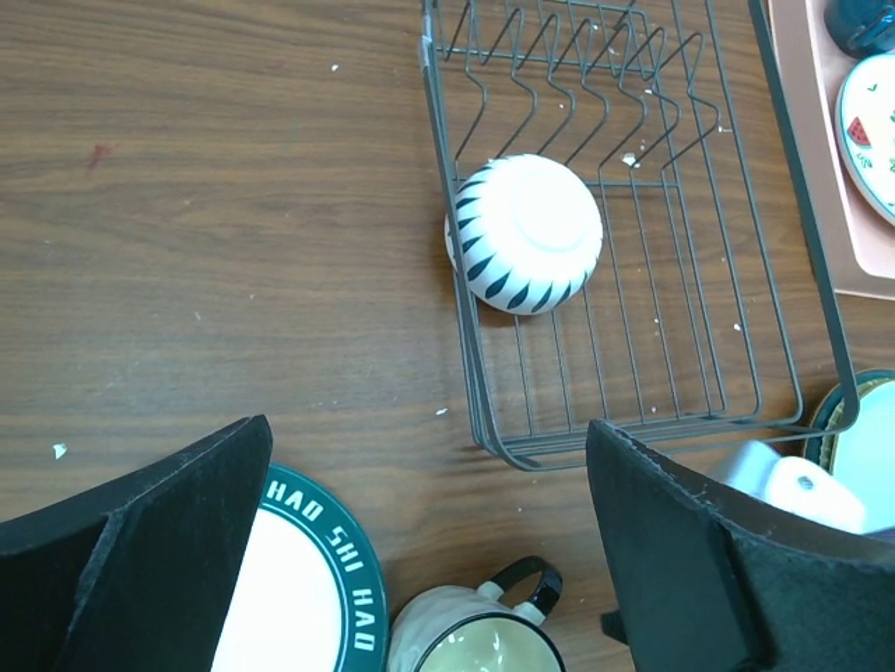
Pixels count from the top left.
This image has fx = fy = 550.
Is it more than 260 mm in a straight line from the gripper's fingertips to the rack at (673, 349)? yes
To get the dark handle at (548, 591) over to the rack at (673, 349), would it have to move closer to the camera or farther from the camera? farther
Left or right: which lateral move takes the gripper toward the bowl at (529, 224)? right
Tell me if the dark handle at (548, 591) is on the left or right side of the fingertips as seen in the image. right
